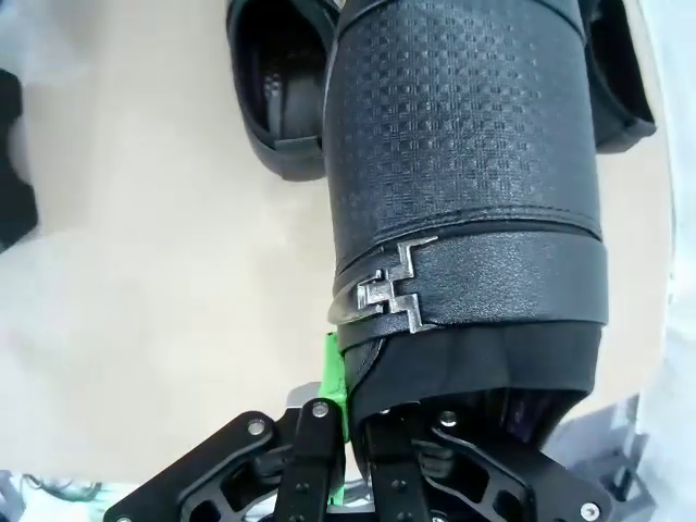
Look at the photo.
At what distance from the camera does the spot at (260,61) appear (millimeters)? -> About 250 millimeters.
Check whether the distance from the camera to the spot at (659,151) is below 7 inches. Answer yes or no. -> No.
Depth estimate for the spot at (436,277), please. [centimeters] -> About 9.5 centimeters.
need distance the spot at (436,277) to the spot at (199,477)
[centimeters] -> About 7.6 centimeters.
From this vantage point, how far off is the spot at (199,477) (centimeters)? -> About 8.0 centimeters.
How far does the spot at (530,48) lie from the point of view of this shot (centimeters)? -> About 9.1 centimeters.
